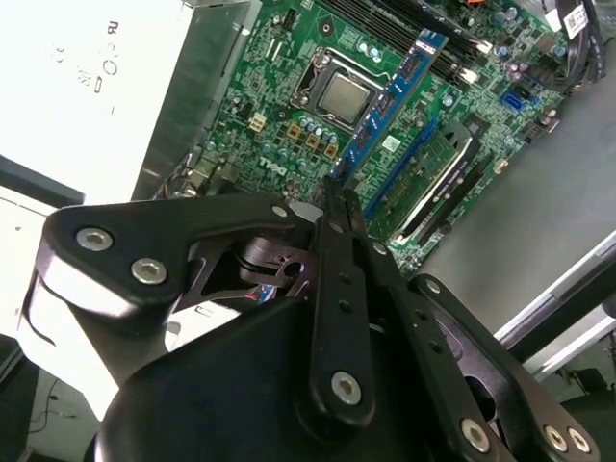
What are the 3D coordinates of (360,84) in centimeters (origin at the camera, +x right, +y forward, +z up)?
(4.3, 30.3, 11.5)

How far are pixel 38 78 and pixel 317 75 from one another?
19.1cm

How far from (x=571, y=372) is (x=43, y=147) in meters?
1.629

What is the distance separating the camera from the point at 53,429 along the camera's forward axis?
6.229 feet

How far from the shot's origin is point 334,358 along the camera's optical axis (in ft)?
0.231

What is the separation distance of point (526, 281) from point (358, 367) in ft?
0.763

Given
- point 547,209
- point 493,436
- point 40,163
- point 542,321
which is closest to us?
point 493,436

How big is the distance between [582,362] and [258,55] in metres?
1.513

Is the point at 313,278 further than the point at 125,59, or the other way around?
the point at 125,59

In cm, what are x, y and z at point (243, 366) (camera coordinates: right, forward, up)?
(-1.1, 6.9, -2.5)

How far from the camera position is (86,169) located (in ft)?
0.656

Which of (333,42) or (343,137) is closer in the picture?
(333,42)

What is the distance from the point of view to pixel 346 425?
60 mm

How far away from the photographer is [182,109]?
0.231 m

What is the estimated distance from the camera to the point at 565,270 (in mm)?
216

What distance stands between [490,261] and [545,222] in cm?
5.2

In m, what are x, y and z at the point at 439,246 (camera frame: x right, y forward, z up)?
(0.133, 0.383, -0.019)

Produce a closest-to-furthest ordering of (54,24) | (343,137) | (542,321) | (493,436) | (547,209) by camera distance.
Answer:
1. (493,436)
2. (54,24)
3. (542,321)
4. (547,209)
5. (343,137)

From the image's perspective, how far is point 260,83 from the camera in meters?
0.311

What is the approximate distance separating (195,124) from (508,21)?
0.249m

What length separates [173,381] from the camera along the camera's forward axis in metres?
0.060

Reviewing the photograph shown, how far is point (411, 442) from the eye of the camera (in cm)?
7.0

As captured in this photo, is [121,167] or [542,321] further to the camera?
[542,321]
